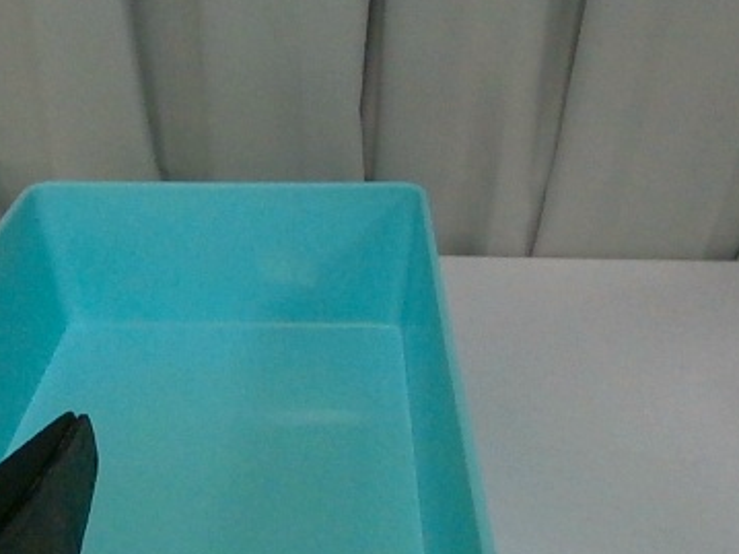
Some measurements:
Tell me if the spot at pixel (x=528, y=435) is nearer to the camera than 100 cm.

Yes.

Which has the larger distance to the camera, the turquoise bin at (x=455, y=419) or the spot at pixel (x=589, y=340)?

The spot at pixel (x=589, y=340).

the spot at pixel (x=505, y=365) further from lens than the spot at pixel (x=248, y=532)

Yes.

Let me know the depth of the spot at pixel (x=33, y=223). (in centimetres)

Around 47.5 cm.

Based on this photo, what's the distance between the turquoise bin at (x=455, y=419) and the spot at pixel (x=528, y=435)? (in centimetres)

Around 15.5 cm.

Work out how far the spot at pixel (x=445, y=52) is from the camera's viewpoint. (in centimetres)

Around 52.0 cm.

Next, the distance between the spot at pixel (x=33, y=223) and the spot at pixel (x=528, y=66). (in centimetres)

Around 32.1 cm.

